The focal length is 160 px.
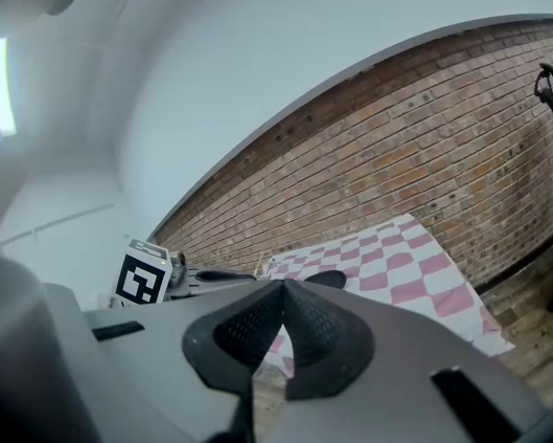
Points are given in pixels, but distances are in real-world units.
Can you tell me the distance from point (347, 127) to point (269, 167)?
46.0 cm

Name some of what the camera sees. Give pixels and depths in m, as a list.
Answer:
- case (325, 279): 0.501 m

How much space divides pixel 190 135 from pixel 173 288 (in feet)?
3.345

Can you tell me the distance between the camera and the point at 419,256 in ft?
1.189

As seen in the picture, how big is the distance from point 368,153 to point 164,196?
1555 millimetres

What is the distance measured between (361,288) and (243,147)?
0.829 meters

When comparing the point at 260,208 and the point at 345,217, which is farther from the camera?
the point at 260,208

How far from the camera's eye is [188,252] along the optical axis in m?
1.628

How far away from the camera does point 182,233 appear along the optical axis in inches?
61.00

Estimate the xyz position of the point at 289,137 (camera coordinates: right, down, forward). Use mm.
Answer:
(61, -429, 742)

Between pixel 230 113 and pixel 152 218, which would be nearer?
pixel 230 113

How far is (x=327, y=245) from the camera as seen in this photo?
0.805 m

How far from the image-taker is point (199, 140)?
33.45 inches

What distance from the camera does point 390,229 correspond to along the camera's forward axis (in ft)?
1.899

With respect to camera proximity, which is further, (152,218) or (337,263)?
(152,218)

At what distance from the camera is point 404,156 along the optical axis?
535mm

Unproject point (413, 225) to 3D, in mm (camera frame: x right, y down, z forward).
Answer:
(535, 31, 499)

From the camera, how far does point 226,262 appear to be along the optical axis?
1340 mm
